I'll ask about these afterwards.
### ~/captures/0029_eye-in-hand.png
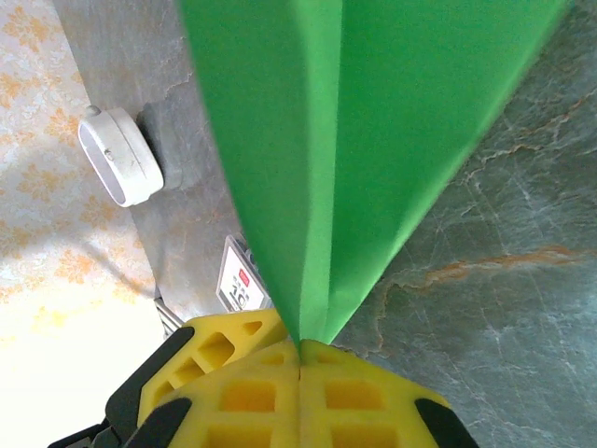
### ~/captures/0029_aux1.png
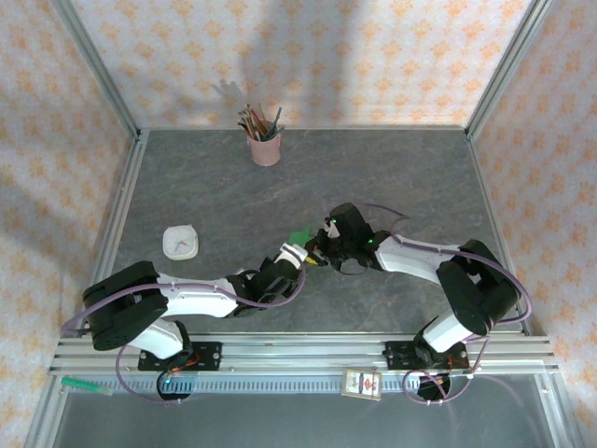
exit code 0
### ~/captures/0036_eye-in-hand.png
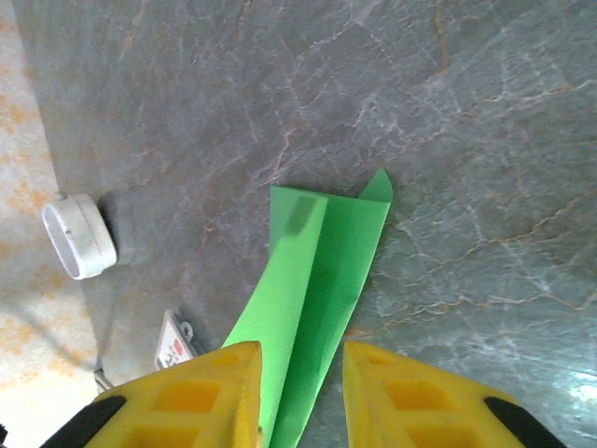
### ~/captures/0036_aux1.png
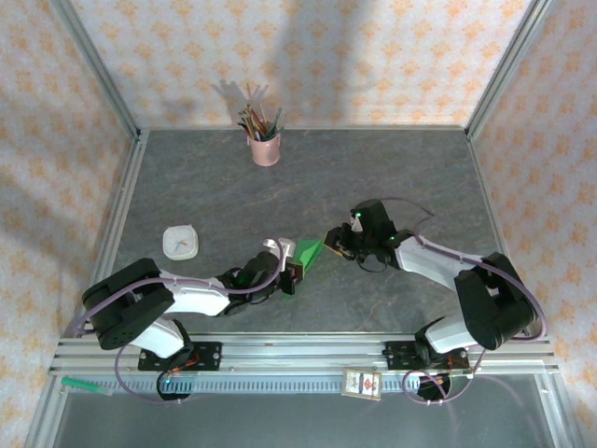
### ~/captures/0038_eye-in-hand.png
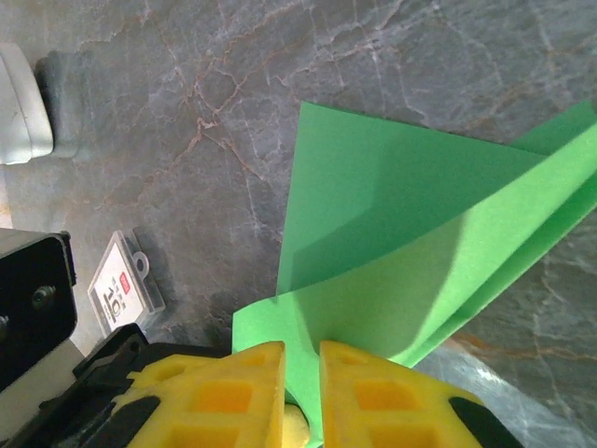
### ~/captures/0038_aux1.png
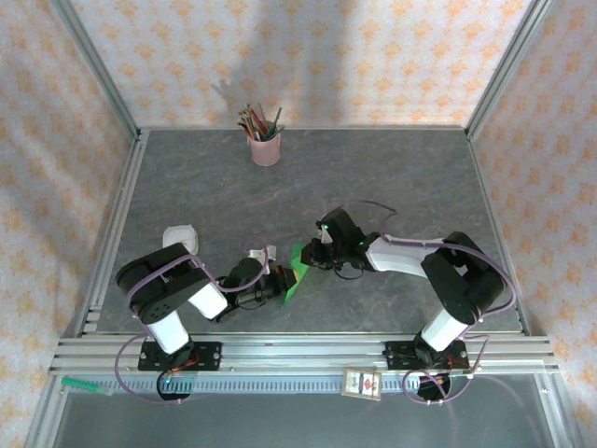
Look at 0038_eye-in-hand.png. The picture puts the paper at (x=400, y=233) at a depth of 98 mm.
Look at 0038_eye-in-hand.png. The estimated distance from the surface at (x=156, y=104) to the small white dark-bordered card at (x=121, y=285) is 112 mm.
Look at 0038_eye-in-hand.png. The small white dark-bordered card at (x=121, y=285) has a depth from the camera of 222 mm.
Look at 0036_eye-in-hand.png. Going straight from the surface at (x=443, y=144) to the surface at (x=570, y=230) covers 44 mm.
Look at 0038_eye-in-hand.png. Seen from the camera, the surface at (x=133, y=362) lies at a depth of 146 mm.
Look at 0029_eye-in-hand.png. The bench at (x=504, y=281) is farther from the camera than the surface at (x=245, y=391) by 45 mm.
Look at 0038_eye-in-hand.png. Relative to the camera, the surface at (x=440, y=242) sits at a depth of 88 mm.
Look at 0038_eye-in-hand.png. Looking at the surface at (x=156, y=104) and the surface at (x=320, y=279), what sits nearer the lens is the surface at (x=320, y=279).
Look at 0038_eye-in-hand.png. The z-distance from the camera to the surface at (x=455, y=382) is 99 mm.
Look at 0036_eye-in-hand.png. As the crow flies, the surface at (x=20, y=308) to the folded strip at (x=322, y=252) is 643 mm.
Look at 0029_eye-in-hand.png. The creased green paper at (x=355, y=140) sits 125 mm from the camera.
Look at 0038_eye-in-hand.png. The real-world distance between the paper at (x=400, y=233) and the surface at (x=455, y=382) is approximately 44 mm.
